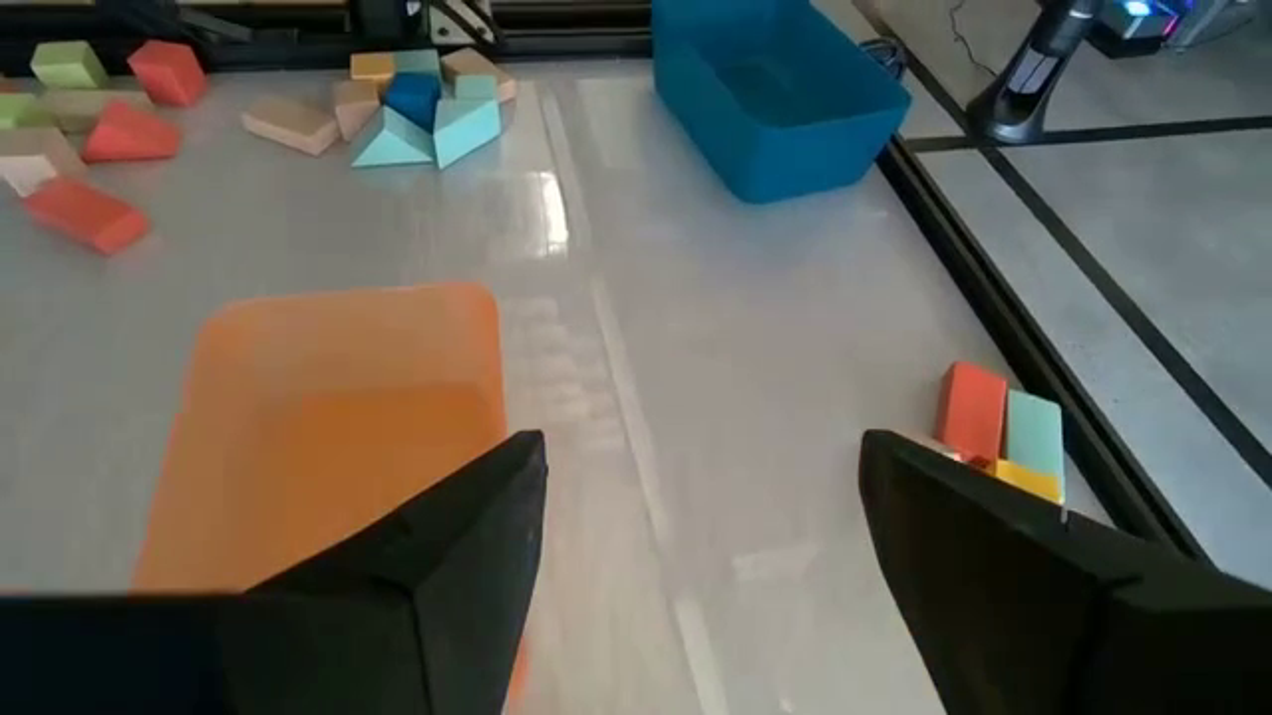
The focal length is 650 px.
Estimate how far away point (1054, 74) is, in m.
2.03
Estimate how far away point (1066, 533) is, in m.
0.07
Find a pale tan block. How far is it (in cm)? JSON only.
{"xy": [281, 120], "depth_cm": 46.0}
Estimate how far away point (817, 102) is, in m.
0.51
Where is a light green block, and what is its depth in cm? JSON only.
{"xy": [64, 62], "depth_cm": 45.1}
